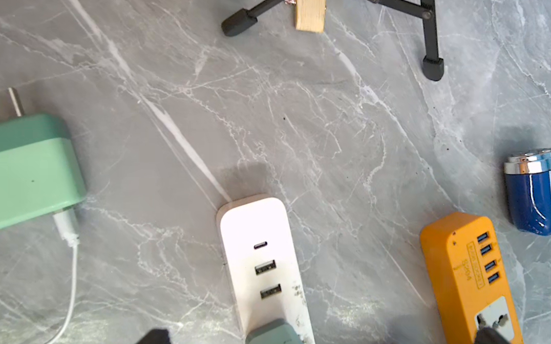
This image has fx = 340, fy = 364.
depth at the desk located at (323, 116) (mm): 250
distance camera to the point at (199, 17) (mm): 229
distance from the point at (171, 281) to the point at (518, 201) (mm): 280
